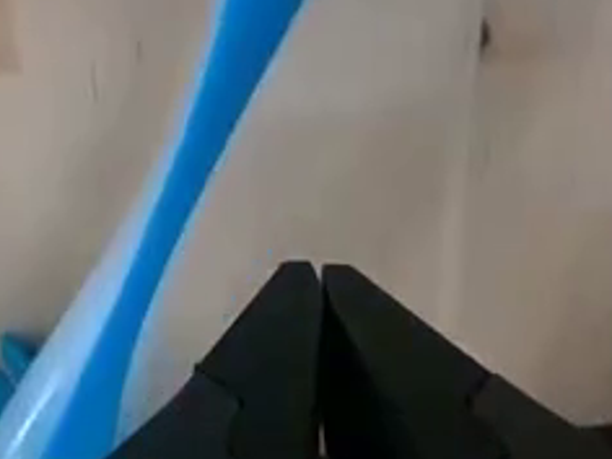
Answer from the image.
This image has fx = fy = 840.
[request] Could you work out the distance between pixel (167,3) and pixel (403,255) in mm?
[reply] 76
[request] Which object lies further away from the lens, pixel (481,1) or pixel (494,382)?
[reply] pixel (481,1)
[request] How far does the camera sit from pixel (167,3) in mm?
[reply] 149
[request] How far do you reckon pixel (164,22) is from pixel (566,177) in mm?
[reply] 93
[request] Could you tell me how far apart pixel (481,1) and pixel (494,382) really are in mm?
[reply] 103
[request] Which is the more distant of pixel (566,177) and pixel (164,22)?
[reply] pixel (566,177)
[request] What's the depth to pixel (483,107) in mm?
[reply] 172
